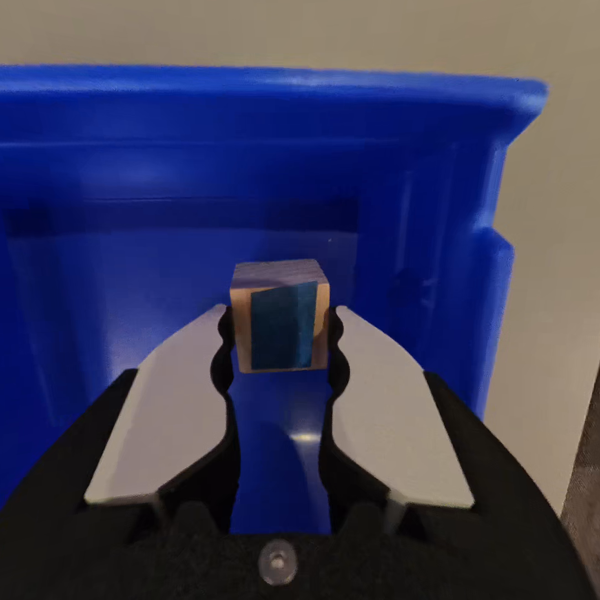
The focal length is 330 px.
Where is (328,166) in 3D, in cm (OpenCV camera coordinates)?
(1.0, -4.7, 12.7)

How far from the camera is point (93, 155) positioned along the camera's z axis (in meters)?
0.107

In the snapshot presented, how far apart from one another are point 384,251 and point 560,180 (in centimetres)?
11.5

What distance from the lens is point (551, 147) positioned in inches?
7.33

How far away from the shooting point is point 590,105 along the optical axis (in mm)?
184

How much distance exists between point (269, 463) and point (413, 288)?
0.498ft

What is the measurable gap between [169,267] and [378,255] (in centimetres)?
10.9

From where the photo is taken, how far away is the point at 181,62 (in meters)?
0.164

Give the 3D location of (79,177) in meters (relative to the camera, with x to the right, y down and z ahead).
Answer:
(-0.086, -0.046, 0.129)

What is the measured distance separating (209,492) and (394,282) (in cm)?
10.7

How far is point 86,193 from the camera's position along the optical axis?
0.154 meters

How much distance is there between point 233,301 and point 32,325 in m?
0.133

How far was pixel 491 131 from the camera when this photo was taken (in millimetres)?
90

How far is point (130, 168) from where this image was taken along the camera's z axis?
123 mm

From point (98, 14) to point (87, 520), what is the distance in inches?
7.99

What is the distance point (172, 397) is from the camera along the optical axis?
0.079 metres

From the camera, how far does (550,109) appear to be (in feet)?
0.599

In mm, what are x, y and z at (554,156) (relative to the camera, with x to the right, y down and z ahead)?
(130, -72, 187)
